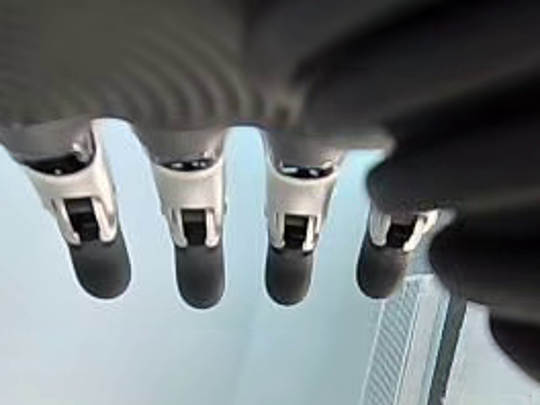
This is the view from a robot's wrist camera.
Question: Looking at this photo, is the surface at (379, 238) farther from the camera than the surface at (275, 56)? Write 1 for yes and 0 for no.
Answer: 1

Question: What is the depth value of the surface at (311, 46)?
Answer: Around 3 inches.

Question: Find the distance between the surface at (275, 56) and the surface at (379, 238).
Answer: Around 4 inches.

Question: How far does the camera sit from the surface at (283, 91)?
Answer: Around 3 inches.

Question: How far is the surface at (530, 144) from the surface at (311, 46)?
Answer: Around 1 inch.

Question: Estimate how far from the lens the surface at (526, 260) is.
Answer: Around 3 inches.

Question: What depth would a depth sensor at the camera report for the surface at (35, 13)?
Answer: Around 3 inches.

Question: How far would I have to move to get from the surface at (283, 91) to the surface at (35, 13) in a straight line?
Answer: Around 1 inch.

